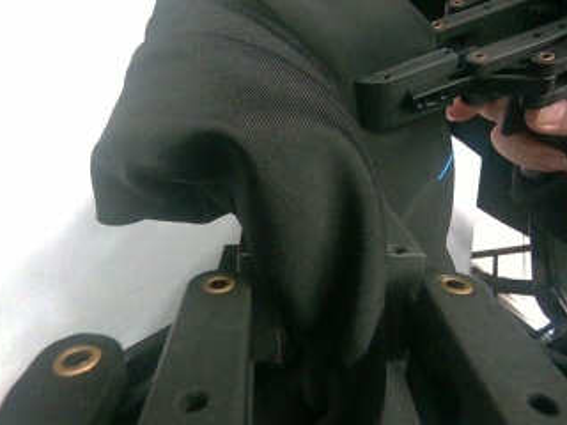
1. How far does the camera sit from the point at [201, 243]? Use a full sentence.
Seen from the camera, the point at [201, 243] lies at a depth of 21.0 cm.
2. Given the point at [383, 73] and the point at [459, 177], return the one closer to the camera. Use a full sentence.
Between the point at [383, 73] and the point at [459, 177], the one that comes first in depth is the point at [383, 73].
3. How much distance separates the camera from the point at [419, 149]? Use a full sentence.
The point at [419, 149] is at a depth of 18.6 cm.
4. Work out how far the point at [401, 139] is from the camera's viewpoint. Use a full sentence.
Seen from the camera, the point at [401, 139] lies at a depth of 17.8 cm.
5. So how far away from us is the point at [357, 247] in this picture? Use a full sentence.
The depth of the point at [357, 247] is 7.4 cm.
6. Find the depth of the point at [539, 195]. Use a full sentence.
From the lens, the point at [539, 195] is about 25.5 cm away.
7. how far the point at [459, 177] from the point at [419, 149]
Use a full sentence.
A string stretched from the point at [459, 177] to the point at [419, 149] would measure 20.8 cm.
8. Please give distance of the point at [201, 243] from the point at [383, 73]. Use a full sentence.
The actual distance between the point at [201, 243] and the point at [383, 73] is close to 12.5 cm.
